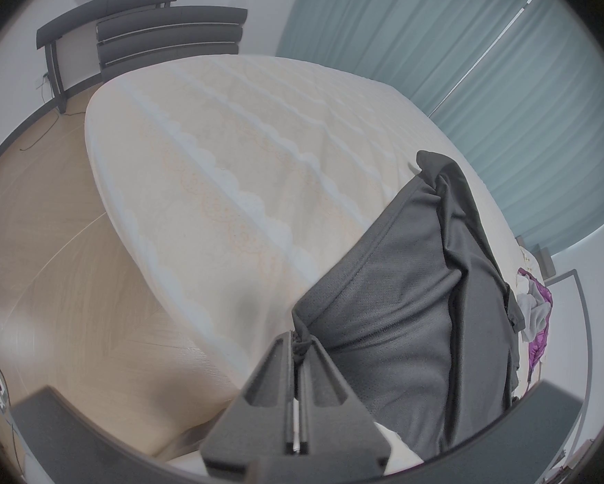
- depth of pixel (169, 144): 4.7 inches
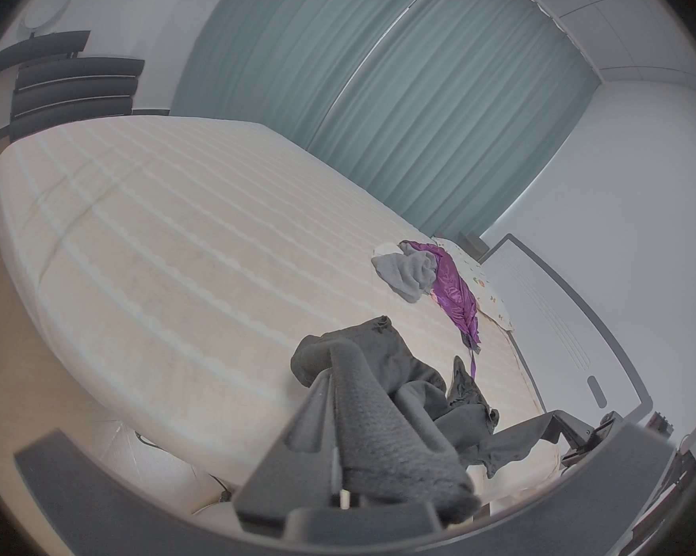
- depth of pixel (259, 134): 36.2 inches
